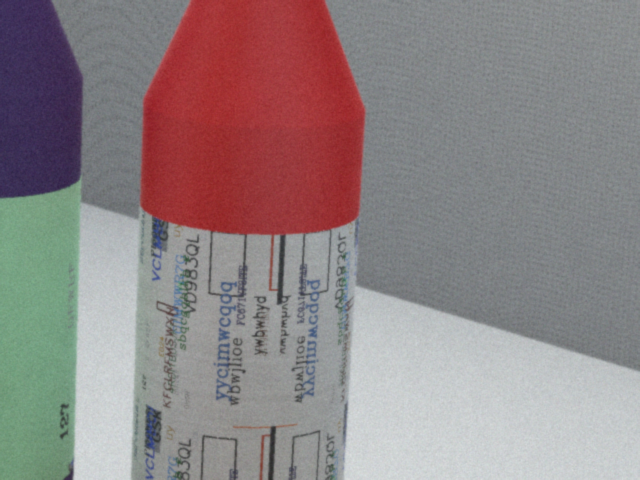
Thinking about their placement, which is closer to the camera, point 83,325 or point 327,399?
point 327,399

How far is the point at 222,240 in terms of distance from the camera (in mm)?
682

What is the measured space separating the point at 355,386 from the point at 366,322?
34.7 cm

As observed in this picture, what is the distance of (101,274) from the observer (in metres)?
3.80

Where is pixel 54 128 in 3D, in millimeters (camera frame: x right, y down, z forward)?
(-92, -39, 716)

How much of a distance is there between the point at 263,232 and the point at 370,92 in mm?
3051

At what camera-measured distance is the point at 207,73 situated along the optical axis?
2.222 feet

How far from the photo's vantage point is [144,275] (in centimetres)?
70.7

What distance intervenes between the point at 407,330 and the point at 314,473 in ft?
9.37

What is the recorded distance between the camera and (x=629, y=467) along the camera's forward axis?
2.98 meters

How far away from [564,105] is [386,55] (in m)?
0.39

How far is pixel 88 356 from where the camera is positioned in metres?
3.34

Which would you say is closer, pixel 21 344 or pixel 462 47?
pixel 21 344

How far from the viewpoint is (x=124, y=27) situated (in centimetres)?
413.7

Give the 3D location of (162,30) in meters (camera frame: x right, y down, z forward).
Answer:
(-0.309, -0.411, 4.063)

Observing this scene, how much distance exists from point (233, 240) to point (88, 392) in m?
2.52

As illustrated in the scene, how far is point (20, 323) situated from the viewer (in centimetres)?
72.5

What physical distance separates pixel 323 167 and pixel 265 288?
0.146 ft

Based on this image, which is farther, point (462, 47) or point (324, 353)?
point (462, 47)

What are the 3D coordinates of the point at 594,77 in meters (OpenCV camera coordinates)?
(0.448, -0.265, 3.382)

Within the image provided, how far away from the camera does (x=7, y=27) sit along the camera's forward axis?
2.312 ft
